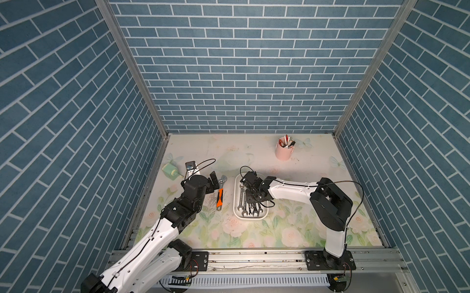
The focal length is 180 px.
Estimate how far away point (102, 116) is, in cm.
71.6
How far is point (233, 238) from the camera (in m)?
0.813
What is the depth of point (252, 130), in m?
1.258
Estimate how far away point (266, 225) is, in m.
0.851
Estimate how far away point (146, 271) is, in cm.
52.9
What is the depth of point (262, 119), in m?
1.173
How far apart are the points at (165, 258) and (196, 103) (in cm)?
80.4
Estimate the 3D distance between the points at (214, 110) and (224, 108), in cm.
6.4
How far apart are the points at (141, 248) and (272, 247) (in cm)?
54.6
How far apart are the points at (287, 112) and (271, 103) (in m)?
0.133
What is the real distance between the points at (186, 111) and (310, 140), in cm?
82.5
